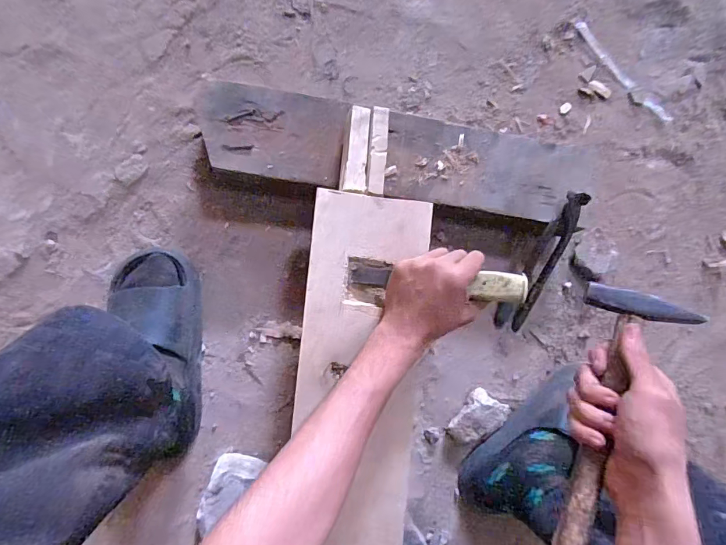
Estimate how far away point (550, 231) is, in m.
0.59
